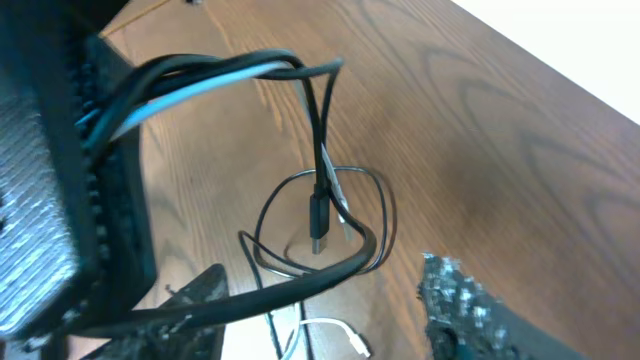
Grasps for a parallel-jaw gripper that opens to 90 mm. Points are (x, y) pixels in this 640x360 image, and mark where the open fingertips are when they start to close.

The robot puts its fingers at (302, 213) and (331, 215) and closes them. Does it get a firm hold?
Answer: No

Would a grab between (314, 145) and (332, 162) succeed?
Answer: No

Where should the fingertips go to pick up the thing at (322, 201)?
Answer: [[306, 156], [339, 151]]

